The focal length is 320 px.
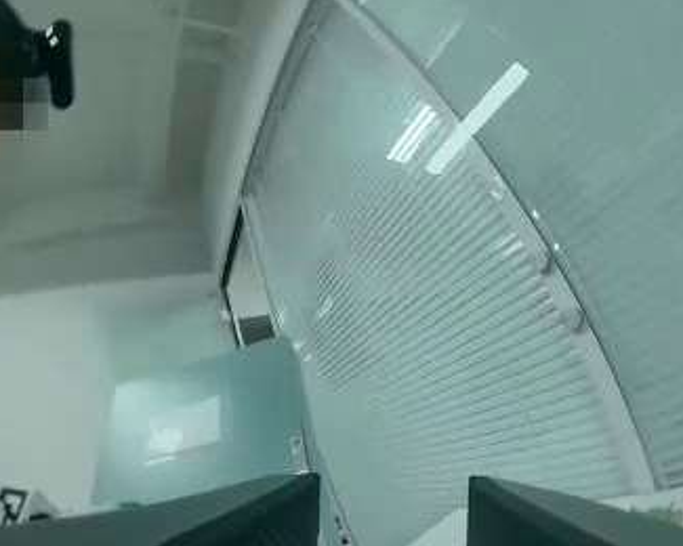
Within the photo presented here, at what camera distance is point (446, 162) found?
584 millimetres

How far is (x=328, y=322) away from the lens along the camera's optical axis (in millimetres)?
1001

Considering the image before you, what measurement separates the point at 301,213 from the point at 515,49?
2.725 ft

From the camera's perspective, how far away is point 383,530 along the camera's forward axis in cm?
78.1

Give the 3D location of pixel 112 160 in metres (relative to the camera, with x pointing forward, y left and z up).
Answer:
(2.182, 1.740, 0.886)

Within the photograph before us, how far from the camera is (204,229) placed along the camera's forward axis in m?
2.546

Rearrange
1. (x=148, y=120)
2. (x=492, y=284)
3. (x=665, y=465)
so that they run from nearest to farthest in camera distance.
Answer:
(x=665, y=465) < (x=492, y=284) < (x=148, y=120)

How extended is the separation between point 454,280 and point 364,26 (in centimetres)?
70.3

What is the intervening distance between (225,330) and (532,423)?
205.8cm

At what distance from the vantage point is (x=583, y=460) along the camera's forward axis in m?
0.350

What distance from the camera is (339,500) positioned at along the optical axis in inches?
39.53

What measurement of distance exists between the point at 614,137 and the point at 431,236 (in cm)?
36.7

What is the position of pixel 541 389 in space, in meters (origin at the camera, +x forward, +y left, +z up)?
(0.425, -0.320, -0.183)

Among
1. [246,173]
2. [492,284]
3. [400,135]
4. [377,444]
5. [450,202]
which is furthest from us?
[246,173]

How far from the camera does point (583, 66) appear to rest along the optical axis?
34.7cm

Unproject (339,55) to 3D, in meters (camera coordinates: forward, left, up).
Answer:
(0.885, 0.022, 0.653)

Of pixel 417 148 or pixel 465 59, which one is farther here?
pixel 417 148

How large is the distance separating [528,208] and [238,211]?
62.53 inches

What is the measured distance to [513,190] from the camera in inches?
18.25

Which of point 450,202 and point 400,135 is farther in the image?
point 400,135

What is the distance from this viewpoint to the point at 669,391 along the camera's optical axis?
261 mm

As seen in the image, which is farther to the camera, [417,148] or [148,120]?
[148,120]

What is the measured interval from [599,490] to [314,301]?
931mm
